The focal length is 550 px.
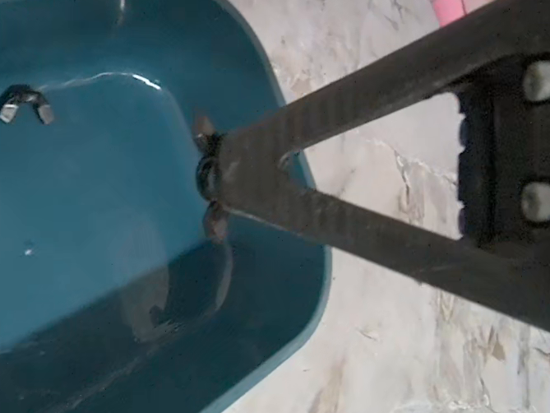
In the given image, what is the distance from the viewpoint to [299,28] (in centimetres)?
40.2

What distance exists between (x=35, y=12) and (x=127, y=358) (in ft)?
0.48

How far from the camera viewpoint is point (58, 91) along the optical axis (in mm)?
250

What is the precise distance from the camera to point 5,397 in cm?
20.6

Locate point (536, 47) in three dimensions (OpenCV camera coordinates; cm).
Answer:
(4.3, -2.6, 10.9)

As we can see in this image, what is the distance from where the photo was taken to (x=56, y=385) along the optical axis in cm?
22.3

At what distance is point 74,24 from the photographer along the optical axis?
0.704ft

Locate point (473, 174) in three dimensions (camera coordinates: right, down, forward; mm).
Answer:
(41, -6, 133)

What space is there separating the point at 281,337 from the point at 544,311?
5.82 inches

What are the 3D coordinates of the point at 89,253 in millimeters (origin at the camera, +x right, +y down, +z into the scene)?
(-88, 21, 247)

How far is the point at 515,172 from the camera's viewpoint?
119mm

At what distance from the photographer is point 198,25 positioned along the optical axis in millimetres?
259

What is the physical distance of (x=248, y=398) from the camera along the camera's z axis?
1.000 feet

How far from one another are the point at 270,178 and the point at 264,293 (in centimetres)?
16.4

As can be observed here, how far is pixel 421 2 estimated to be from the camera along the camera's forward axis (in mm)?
537

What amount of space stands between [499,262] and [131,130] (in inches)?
8.00

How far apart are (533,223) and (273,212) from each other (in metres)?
0.05

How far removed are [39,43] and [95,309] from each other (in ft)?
0.37
